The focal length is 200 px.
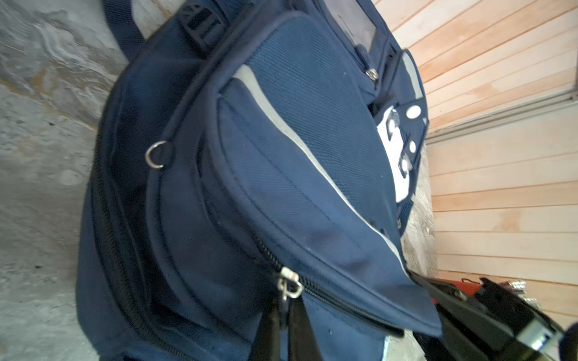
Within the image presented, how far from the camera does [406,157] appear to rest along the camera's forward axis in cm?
25.8

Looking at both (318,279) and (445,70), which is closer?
(318,279)

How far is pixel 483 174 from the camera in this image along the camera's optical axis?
0.661 meters

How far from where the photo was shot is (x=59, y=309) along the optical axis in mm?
126

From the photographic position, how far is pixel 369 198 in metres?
0.170

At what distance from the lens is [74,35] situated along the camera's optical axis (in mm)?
150

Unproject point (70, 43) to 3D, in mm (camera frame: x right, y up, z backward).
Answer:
(-155, 98, -148)

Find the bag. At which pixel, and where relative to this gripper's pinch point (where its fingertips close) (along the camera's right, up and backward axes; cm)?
[281, 156], offset (0.0, 6.4, 0.0)

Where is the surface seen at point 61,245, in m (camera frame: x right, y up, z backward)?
(-0.144, -0.036, -0.131)

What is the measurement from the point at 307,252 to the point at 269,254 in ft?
0.050

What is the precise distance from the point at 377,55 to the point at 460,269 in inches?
28.80

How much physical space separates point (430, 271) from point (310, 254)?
2.260 ft

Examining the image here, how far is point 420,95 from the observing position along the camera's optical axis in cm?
28.9

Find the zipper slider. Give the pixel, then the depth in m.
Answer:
[289,283], 0.080 m

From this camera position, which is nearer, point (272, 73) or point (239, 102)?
point (239, 102)

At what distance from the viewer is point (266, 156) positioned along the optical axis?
88 mm

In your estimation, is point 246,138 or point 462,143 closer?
point 246,138

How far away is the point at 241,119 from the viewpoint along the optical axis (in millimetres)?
84

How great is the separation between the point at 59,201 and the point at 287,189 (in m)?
0.156
